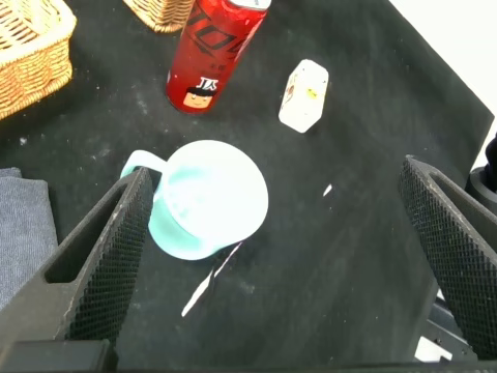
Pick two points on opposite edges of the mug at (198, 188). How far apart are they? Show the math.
Actual size ≈ 7.5 cm
Endpoints: (179, 149), (226, 245)
Apparent size = √((226 - 179)² + (245 - 149)²) = 107 px
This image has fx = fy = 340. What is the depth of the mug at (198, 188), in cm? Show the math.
Depth = focal length · actual size / apparent size = 340 · 7.5 / 107 = 23.8 cm
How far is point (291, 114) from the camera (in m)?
0.410
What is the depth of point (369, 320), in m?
0.367
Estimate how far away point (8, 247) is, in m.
0.233
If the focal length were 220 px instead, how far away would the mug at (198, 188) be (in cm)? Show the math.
Depth = focal length · actual size / apparent size = 220 · 7.5 / 107 = 15.4 cm
